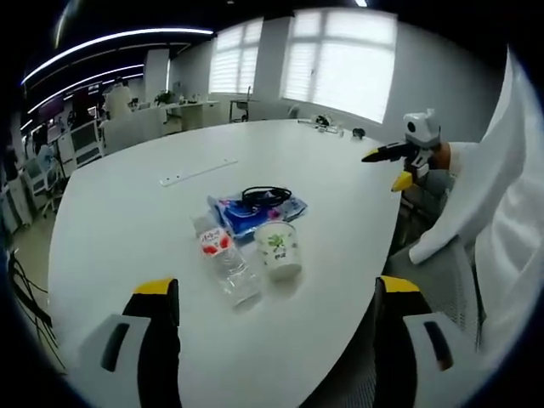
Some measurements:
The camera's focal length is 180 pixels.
Prompt: What's your best estimate of how long the white paper cup is in metres?
Response: 0.097

Prompt: Would you say the white paper cup or the blue packet is farther from the camera?
Response: blue packet

Prompt: Would you mind estimating how wide the white paper cup is in metres?
Response: 0.062

